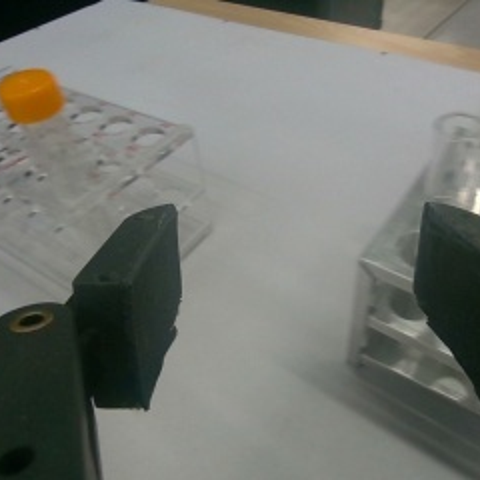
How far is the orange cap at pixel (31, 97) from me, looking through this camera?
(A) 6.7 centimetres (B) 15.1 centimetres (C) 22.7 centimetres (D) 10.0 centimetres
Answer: (B) 15.1 centimetres
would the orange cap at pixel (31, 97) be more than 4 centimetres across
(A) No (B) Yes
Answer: (A) No
